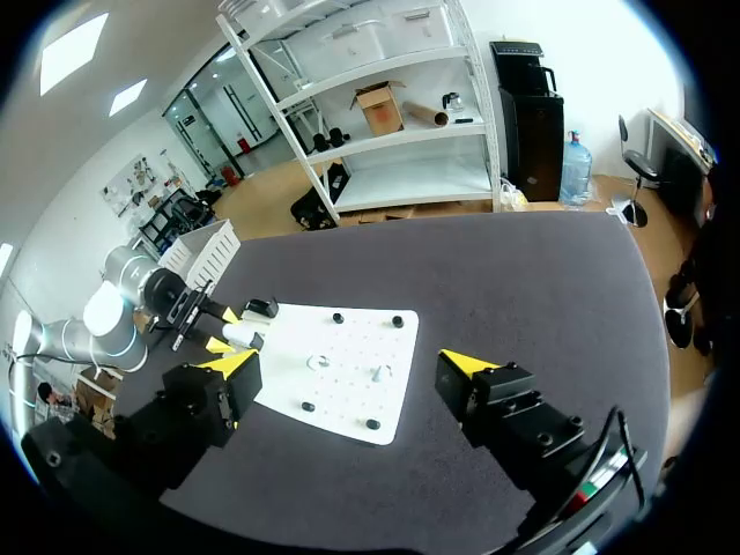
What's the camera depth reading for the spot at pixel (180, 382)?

2.3 inches

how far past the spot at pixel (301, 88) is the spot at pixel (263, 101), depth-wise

67.3 inches

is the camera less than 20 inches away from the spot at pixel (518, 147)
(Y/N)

N

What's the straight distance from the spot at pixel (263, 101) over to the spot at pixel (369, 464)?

160.1 inches

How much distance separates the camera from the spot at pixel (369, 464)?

7.6 inches

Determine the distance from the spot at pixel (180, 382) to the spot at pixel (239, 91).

165.5 inches

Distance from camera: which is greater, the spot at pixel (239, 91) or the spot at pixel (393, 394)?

the spot at pixel (239, 91)

